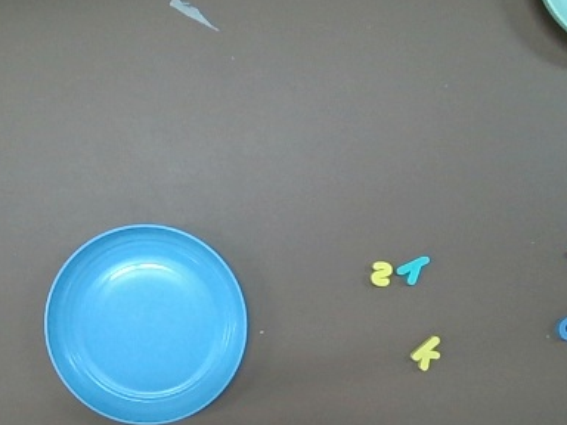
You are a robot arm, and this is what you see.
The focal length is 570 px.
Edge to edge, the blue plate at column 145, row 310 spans 8 in.
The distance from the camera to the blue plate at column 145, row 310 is 23 in.
